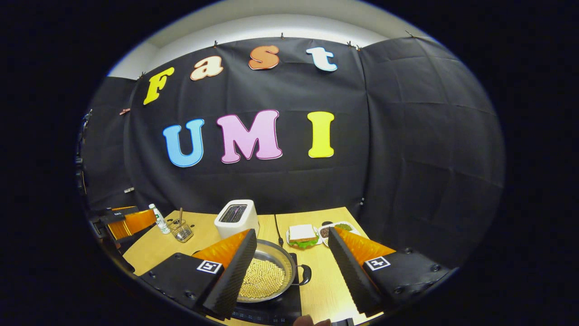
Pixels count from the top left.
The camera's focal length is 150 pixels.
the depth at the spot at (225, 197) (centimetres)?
86.0
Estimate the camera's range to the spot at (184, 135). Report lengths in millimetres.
737
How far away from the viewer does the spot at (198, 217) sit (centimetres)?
72.0
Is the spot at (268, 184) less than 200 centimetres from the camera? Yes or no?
yes
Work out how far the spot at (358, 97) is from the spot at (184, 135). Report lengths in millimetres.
1183
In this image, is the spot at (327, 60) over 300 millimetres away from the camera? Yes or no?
yes
